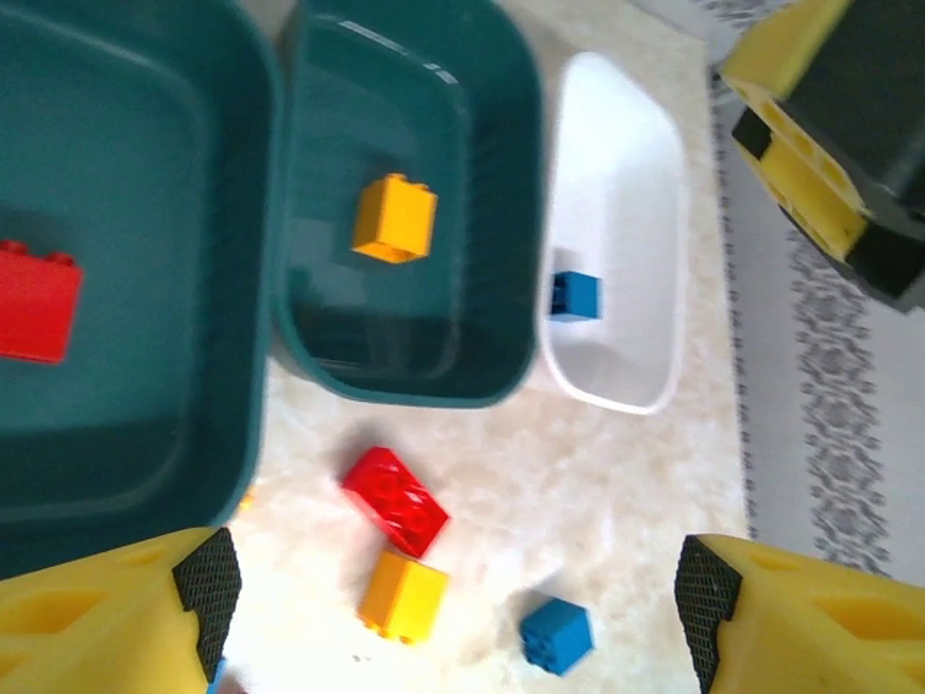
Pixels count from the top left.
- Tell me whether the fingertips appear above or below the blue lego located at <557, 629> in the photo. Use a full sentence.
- In the photo, the fingertips are above the blue lego located at <557, 629>.
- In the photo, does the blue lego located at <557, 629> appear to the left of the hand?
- No.
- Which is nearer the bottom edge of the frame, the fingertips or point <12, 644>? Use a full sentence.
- Point <12, 644> is nearer the bottom of the frame than the fingertips.
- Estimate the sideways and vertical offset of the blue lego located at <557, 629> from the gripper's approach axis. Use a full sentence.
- In the gripper's frame, pointing the fingers straight at the blue lego located at <557, 629> calls for a shift of 6.9 centimetres to the right and 27.1 centimetres down.
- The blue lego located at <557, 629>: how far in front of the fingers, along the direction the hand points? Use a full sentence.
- The remaining forward travel before the fingers are even with the blue lego located at <557, 629> is 19.7 centimetres.
